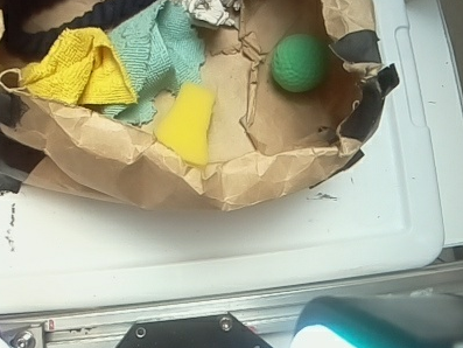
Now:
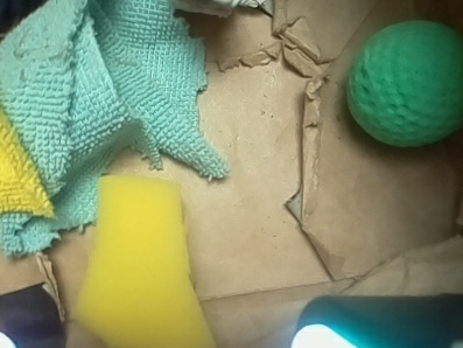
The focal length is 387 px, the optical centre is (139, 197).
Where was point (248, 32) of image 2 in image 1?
[226, 37]
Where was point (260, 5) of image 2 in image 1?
[233, 24]
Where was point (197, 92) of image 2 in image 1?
[200, 65]
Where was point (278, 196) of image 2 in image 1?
[236, 117]
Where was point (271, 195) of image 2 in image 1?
[232, 116]
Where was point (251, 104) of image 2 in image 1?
[225, 72]
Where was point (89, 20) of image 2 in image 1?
[156, 23]
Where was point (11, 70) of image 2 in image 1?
[119, 43]
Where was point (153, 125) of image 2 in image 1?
[179, 75]
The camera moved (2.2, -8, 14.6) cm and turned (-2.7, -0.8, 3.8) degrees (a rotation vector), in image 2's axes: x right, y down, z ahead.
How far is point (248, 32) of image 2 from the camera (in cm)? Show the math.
In image 1: (226, 37)
Lens distortion: small
Corrected for the turn = (226, 37) rotated by (2.7, 0.8, -3.8) degrees = (222, 9)
Shift in x = 222 - 248 = -26 px
Pixels from centre = 222 - 139 = 83 px
Depth = (focal length · move right - pixels from centre · move ahead) / shift = (387 · 2.2 - 83 · 14.6) / (-26) = (851.4 - 1211.8) / (-26) = -360.4 / (-26) = 13.9 cm
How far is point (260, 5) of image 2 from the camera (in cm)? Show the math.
In image 1: (233, 24)
Lens distortion: too large to triangulate
Depth ≈ 14.2 cm
